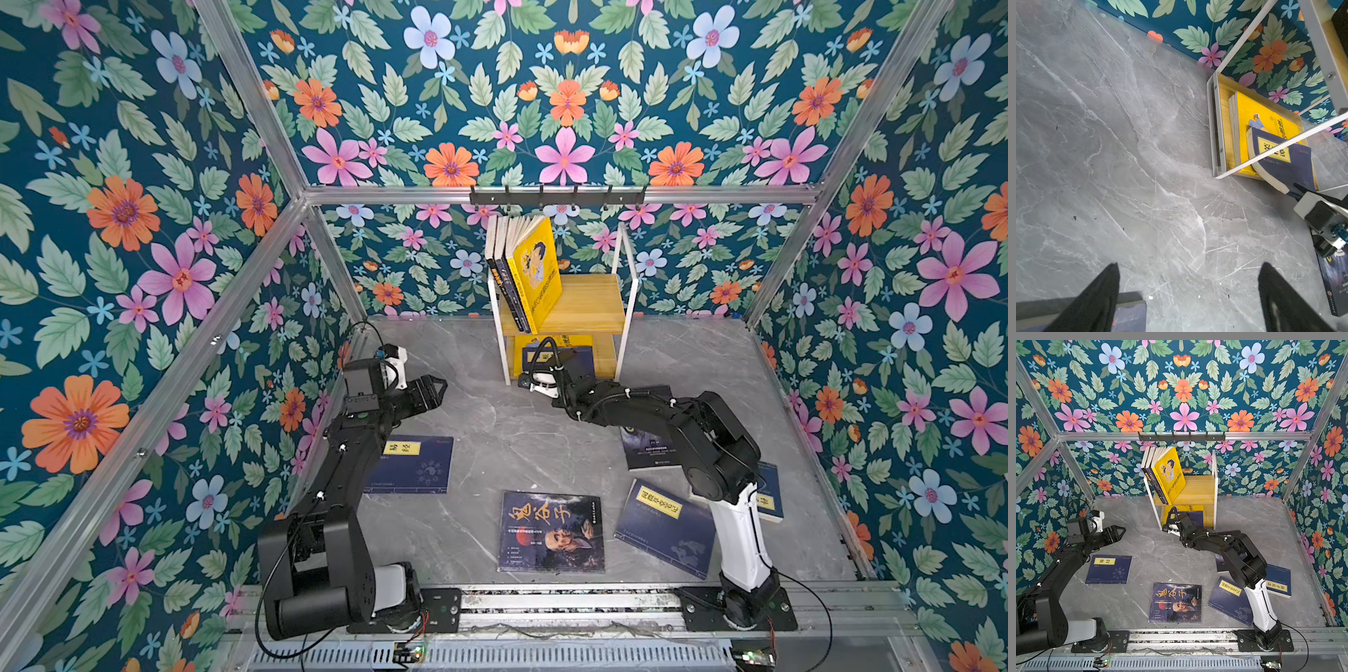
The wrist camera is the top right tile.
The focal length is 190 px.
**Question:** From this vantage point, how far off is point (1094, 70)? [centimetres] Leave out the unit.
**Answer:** 28.5

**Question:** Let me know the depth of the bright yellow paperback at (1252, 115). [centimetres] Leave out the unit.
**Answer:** 35.0

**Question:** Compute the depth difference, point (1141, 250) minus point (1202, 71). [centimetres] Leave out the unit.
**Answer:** -17.6

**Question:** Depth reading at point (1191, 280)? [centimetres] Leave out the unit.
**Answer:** 24.9

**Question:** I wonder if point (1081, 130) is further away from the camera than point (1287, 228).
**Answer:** no

